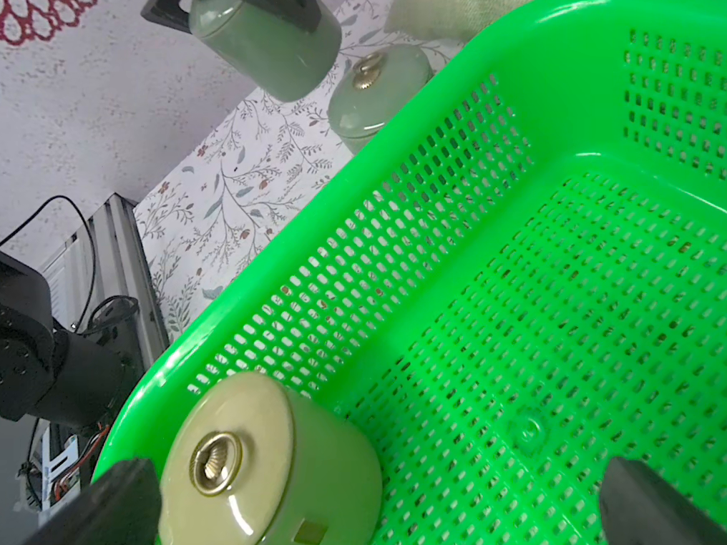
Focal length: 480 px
how much do we shift the wrist sideways to center the fingers on the bright green basket at 696,239
[a] 17.0 cm left
[b] 17.0 cm right
b
How far must the arm move sideways so the gripper is aligned with the beige canister at 272,471?
[a] 4.6 cm right
[b] 4.6 cm left
b
What depth would a depth sensor at the camera report for the beige canister at 272,471?
[a] 20.2 cm
[b] 31.2 cm
[c] 13.2 cm
a
Work out how far the bright green basket at 696,239 is from the camera's viewpoint.
[a] 26.0 cm
[b] 7.5 cm
[c] 14.0 cm
a
